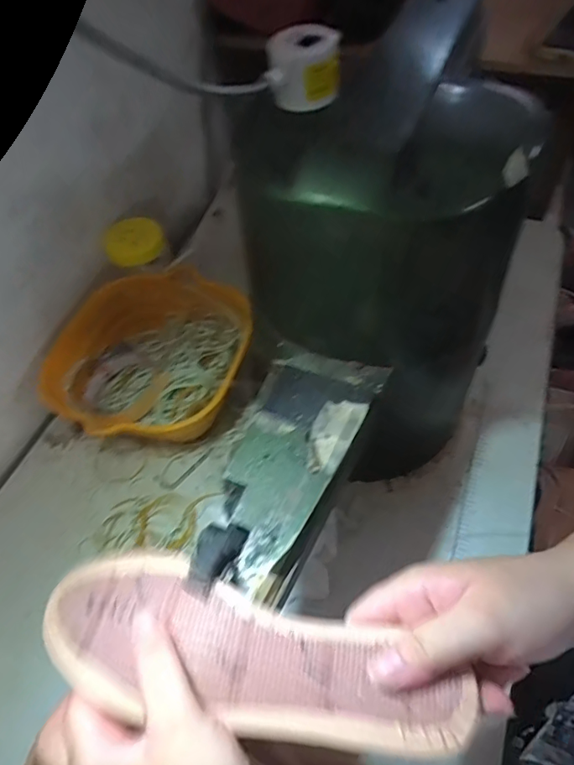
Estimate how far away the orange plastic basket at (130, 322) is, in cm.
56.0
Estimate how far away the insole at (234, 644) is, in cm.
26.0
